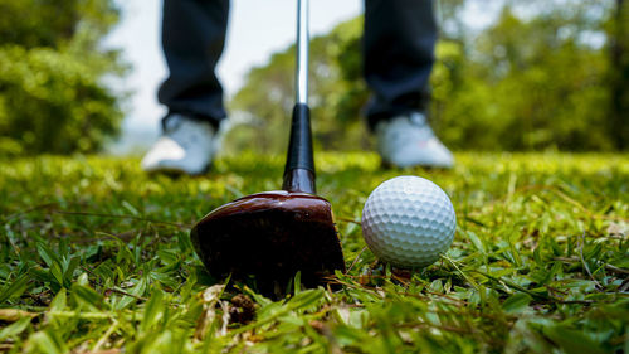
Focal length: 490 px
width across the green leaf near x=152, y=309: 0.7 centimeters
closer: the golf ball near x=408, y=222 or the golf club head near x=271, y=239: the golf club head
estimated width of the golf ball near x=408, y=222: 4.4 centimeters
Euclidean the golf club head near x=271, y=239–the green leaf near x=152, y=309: 5.3 centimeters
